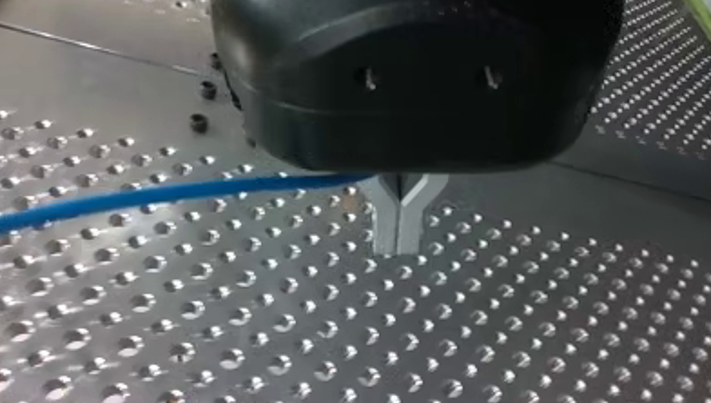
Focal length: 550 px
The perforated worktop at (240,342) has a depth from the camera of 0.234 meters.
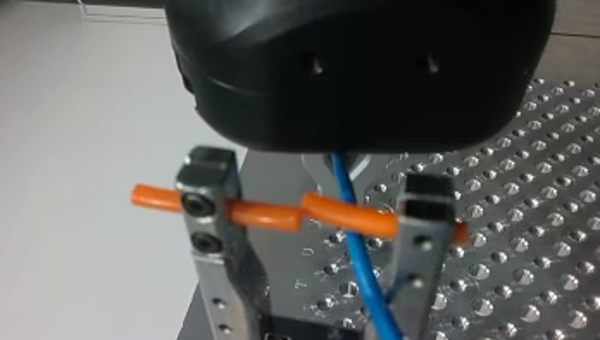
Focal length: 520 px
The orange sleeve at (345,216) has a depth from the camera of 0.063 meters.
